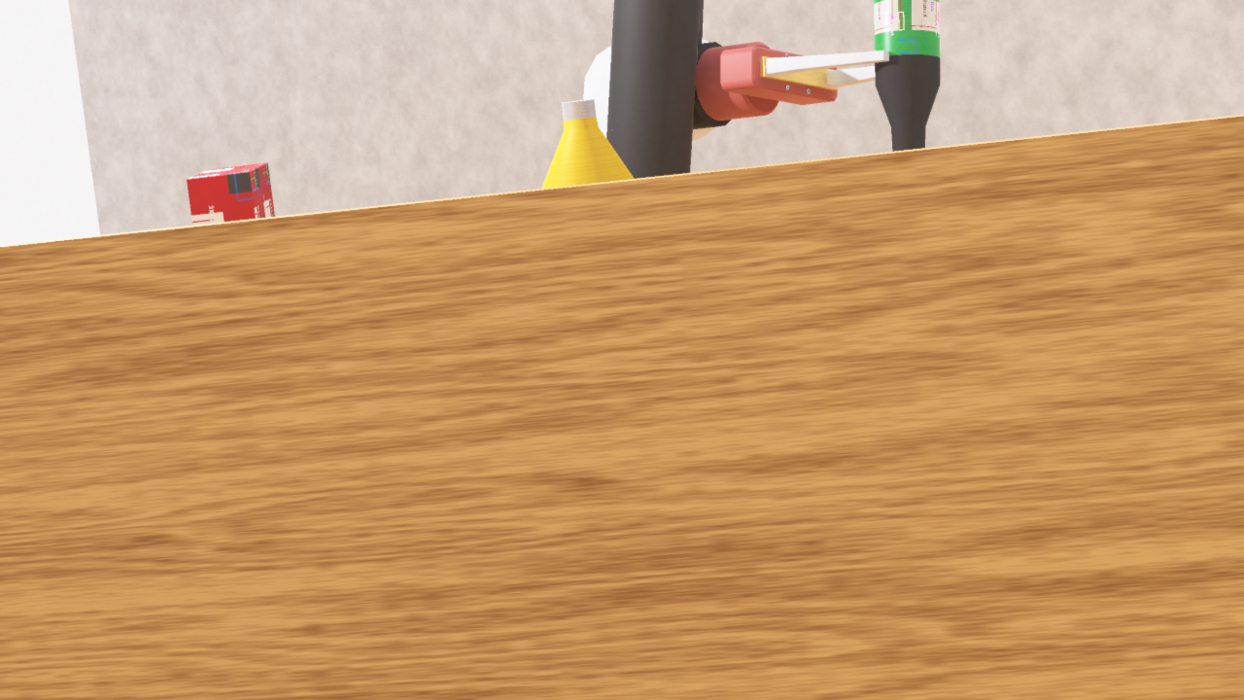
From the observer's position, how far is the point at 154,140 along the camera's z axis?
25.457 ft

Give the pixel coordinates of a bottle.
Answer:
[908,66]

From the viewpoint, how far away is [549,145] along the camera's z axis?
22.151ft

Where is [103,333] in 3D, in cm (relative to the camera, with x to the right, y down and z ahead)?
(-37.4, -1.2, 213.4)

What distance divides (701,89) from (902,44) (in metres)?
0.227

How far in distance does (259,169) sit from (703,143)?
3732 millimetres

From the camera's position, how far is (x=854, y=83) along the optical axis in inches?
110.88

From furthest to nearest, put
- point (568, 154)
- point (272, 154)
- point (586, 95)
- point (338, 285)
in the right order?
point (272, 154)
point (586, 95)
point (568, 154)
point (338, 285)

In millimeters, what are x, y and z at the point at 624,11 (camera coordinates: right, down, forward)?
(2, -320, 2790)

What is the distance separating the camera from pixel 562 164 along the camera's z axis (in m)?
2.669

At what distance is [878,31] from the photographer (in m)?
2.710

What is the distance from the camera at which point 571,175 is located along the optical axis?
2.660 meters

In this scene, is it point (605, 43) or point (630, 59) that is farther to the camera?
point (605, 43)

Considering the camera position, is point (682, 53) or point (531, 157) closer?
point (682, 53)

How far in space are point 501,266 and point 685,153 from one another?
2.580 ft

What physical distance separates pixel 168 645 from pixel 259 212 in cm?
63.4

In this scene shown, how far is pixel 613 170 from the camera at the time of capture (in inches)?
104.99

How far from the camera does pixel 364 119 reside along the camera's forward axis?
7173 mm
